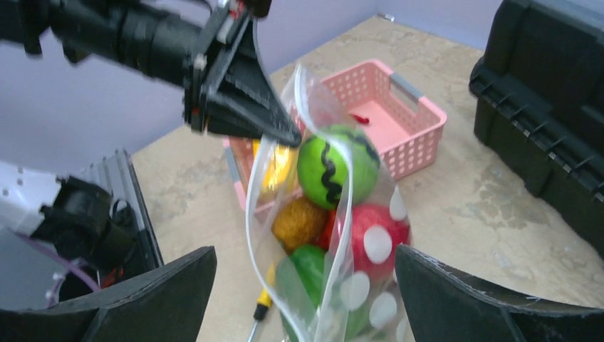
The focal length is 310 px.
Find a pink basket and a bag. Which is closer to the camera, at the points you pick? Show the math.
Pink basket: at (378, 96), depth: about 56.6 cm
Bag: at (300, 229), depth: about 29.7 cm
Compare the depths: 29.7 < 56.6
Answer: bag
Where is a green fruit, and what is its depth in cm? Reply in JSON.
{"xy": [307, 258], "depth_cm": 28.3}
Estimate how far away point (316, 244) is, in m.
0.312
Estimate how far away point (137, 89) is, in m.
0.643
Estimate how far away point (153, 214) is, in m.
0.550
